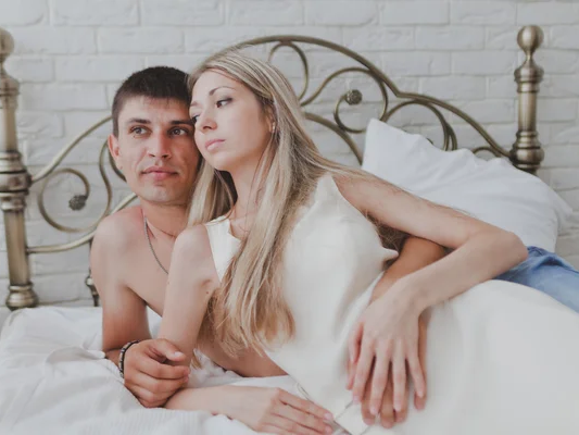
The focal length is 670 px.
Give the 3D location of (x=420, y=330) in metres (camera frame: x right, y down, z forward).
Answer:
(0.19, 0.16, 0.98)

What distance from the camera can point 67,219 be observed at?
6.17 ft

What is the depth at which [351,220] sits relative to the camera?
110 cm

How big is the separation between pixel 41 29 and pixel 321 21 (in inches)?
31.5

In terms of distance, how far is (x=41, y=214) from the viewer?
6.01 ft

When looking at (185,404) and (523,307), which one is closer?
(523,307)

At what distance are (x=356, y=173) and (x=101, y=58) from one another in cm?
100

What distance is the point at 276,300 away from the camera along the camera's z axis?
1.05 m

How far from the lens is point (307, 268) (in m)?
1.06

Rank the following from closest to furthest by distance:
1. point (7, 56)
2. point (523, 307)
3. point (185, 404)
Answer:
point (523, 307) < point (185, 404) < point (7, 56)

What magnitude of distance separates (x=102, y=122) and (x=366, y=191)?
3.00 feet

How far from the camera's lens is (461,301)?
1.00 meters

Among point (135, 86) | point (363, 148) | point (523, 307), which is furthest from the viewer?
point (363, 148)

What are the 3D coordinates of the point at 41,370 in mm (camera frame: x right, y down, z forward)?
(-436, 269, 1172)

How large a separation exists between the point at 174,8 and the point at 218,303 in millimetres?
1093

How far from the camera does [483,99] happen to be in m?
2.19

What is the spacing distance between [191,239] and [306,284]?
8.5 inches

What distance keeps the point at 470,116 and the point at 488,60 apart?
0.19 metres

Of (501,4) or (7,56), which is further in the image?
(501,4)

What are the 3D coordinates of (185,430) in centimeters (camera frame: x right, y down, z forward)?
(-15, 31, 96)

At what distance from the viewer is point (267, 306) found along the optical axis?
3.43 ft

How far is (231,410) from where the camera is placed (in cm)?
104

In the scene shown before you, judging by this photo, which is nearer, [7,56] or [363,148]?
[7,56]
